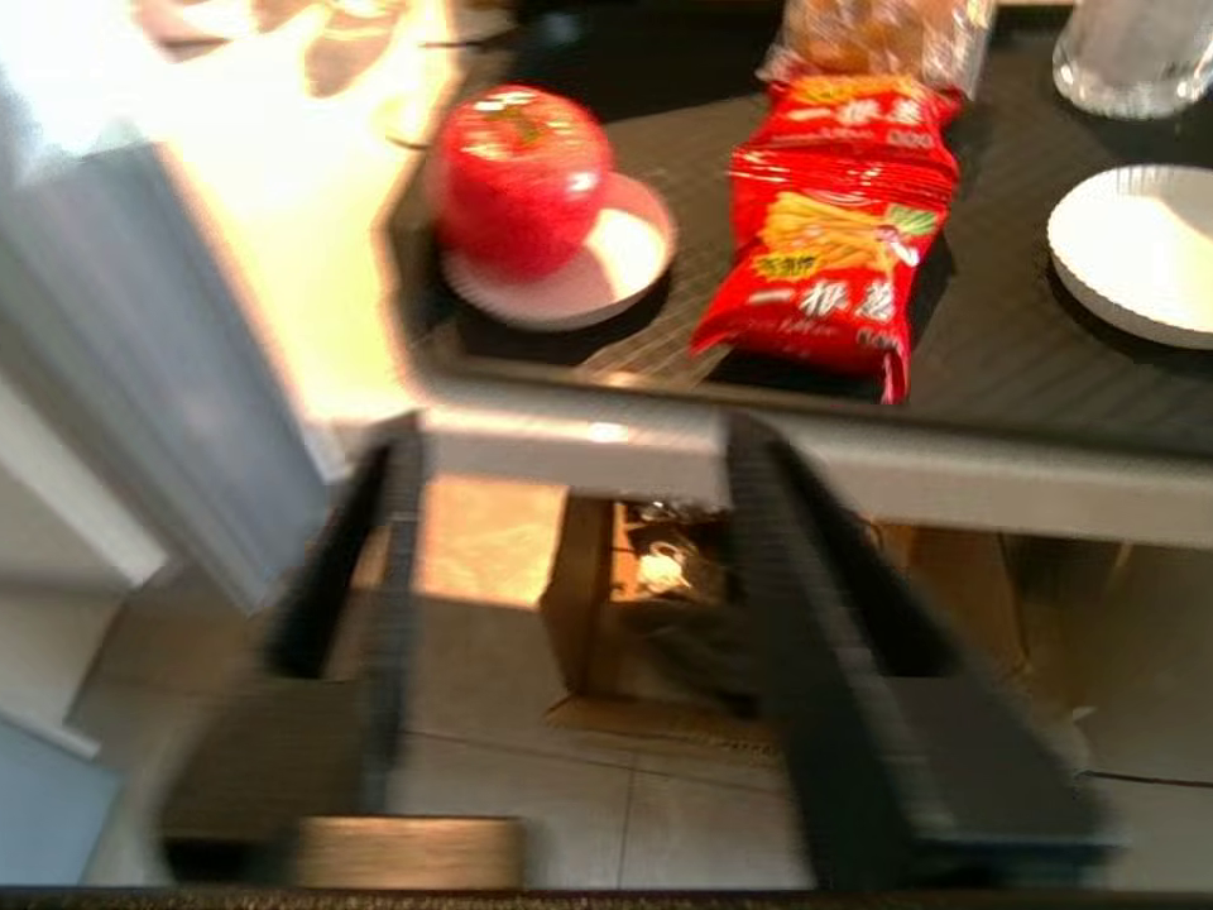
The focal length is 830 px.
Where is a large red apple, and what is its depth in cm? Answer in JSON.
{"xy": [526, 156], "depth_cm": 35.7}
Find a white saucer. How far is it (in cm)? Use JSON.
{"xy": [588, 292], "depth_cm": 38.3}
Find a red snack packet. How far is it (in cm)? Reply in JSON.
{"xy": [845, 166], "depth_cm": 35.6}
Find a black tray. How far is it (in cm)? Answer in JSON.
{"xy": [1026, 370], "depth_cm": 33.1}
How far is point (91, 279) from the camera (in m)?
0.24
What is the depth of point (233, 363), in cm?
30.7
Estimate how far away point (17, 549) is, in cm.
33.2
